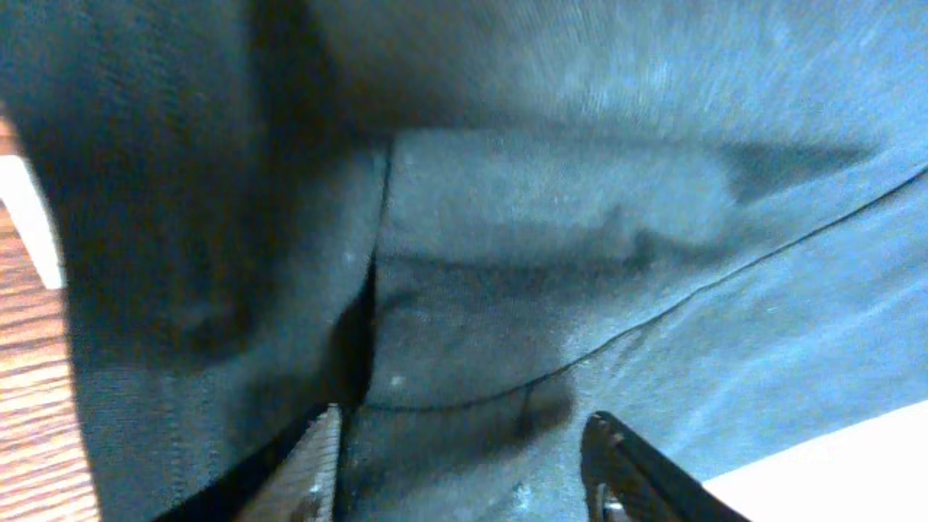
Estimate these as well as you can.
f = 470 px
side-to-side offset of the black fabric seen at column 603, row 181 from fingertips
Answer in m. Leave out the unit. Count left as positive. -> -0.038
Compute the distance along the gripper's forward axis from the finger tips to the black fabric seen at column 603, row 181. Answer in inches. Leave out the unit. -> 2.1
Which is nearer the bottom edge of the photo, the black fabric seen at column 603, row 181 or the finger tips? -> the finger tips
